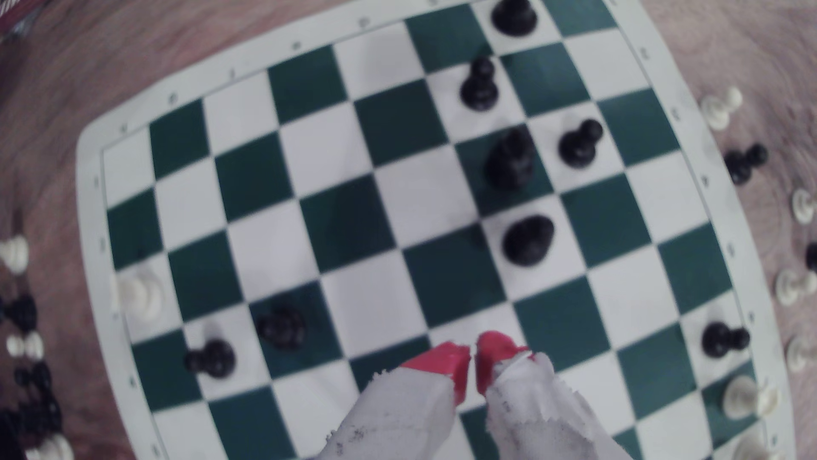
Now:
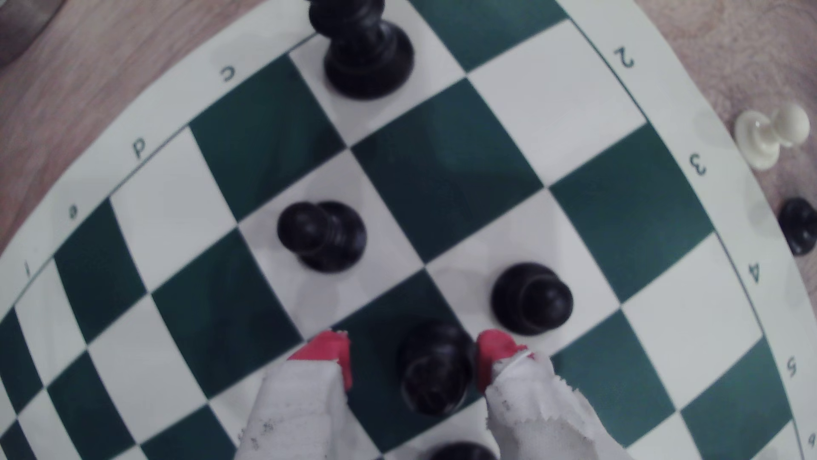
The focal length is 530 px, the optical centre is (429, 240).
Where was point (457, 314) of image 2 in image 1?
[538, 149]
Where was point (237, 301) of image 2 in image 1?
[413, 115]
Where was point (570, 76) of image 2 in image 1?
[614, 56]
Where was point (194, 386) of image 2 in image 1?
[365, 159]
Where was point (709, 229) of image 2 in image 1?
[679, 149]
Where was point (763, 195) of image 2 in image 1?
[715, 144]
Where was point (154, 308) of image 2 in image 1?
[350, 110]
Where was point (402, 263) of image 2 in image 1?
[514, 117]
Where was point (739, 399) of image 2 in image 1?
[693, 254]
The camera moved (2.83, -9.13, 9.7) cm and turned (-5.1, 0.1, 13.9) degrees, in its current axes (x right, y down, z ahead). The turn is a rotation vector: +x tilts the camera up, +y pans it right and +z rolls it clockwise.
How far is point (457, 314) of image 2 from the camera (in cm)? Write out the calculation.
Same point in image 1: (538, 149)
Lens distortion: small
With the camera's turn undone = (538, 149) rotated by (5.1, -0.1, -13.9) degrees = (508, 76)
Shift in y = 76 − 314 = -238 px
Pixels from centre = 76 − 240 = -164 px
Depth = (focal length × move down − pixels from centre × move ahead) / shift = (530 × (-9.13) − (-164) × 9.7) / (-238) = (-4838.9 − (-1590.8)) / (-238) = -3248.1 / (-238) = 13.6 cm
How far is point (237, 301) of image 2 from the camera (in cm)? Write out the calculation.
Same point in image 1: (413, 115)
Lens distortion: too large to triangulate
Estimated depth ≈ 13.4 cm
